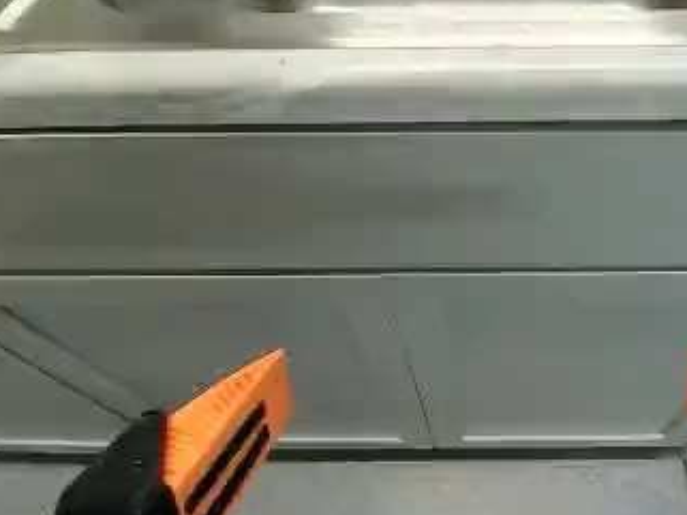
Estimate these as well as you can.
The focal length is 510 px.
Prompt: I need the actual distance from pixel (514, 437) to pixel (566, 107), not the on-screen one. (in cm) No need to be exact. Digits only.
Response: 70

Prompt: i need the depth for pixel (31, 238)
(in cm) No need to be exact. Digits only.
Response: 50

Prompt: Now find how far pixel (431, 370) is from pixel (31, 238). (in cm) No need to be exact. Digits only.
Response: 41

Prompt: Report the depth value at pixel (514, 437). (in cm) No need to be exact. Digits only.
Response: 84

